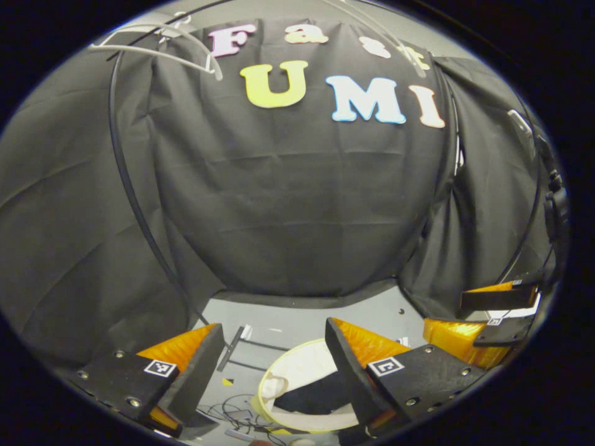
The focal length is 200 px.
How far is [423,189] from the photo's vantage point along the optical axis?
0.919 meters

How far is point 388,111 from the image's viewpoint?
72.8cm

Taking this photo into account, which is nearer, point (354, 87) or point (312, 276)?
point (354, 87)

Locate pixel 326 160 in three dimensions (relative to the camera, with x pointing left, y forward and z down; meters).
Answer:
(-0.134, 0.824, -0.308)

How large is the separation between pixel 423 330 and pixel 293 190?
1.133 meters

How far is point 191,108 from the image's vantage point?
646 mm

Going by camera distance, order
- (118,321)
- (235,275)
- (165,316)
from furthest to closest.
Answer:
(235,275)
(165,316)
(118,321)

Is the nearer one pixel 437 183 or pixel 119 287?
pixel 119 287

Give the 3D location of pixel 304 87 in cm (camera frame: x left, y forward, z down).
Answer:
(-5.8, 69.2, -69.0)

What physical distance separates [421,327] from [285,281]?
35.63 inches

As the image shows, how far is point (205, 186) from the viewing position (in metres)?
0.822

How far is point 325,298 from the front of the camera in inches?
45.32

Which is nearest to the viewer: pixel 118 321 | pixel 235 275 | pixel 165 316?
pixel 118 321

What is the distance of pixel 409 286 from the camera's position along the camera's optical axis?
44.80 inches

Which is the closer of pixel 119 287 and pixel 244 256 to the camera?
pixel 119 287

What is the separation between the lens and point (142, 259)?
67.8 cm

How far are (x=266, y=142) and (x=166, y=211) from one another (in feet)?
2.039

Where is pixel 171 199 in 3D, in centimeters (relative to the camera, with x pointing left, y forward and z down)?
(59.7, 80.8, -13.5)

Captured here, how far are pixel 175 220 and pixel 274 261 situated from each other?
58.6 centimetres

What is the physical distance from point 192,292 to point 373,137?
4.311 feet

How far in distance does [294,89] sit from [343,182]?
1.765ft

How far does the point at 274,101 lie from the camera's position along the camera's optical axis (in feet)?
2.362

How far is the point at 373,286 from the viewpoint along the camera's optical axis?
1.238 meters
